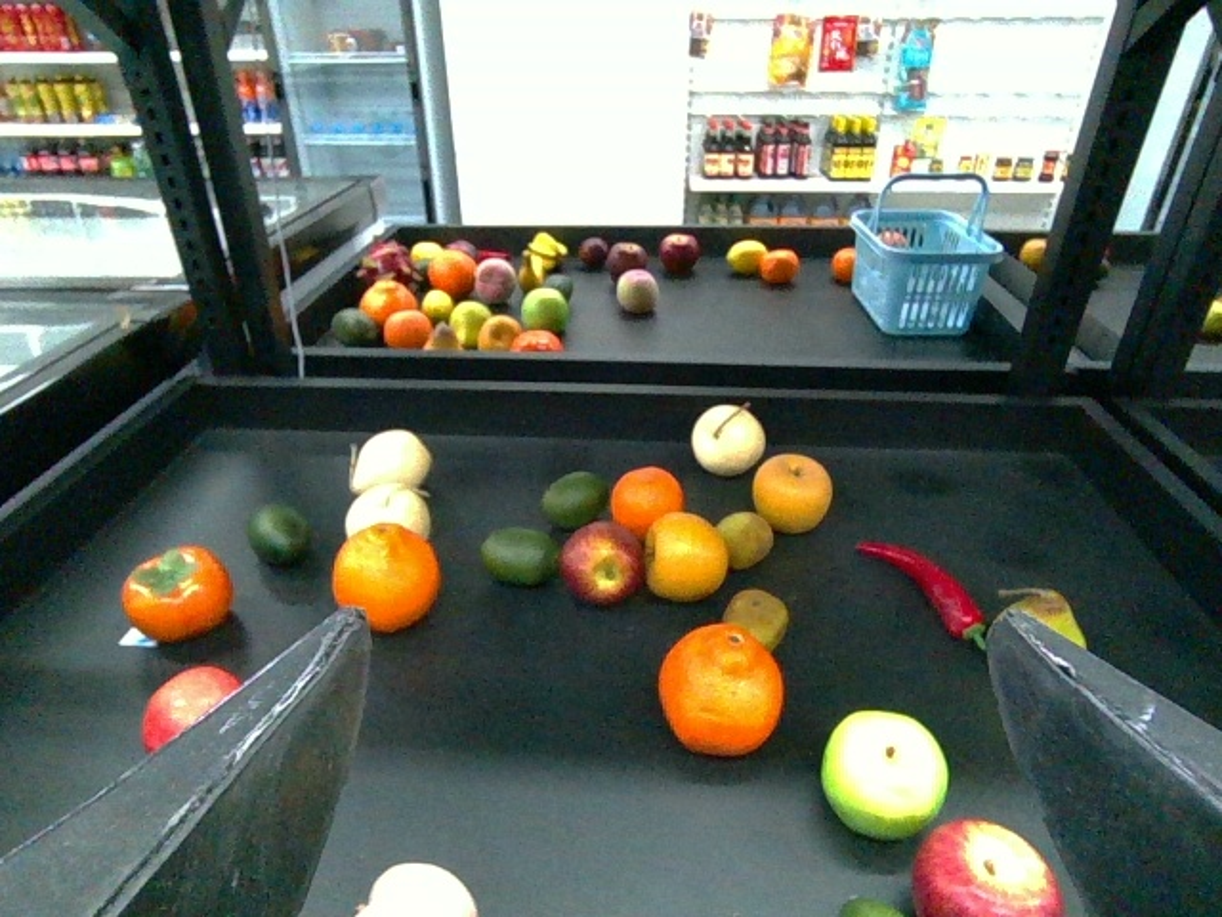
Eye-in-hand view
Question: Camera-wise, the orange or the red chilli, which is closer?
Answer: The orange.

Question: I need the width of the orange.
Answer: 9.7 centimetres.

